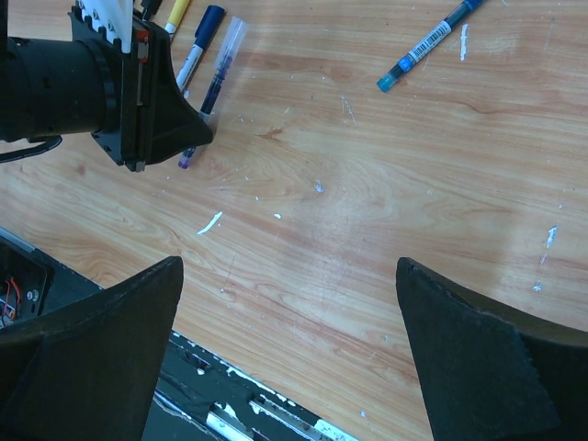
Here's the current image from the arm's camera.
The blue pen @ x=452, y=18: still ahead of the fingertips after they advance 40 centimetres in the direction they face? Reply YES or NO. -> NO
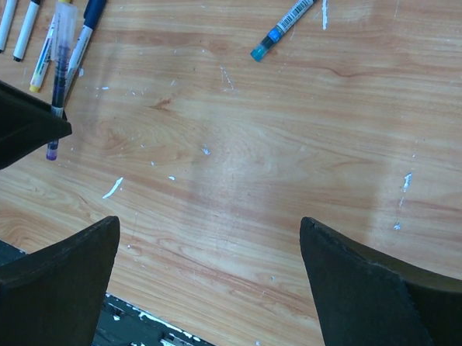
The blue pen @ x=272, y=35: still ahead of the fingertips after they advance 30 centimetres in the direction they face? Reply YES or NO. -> NO
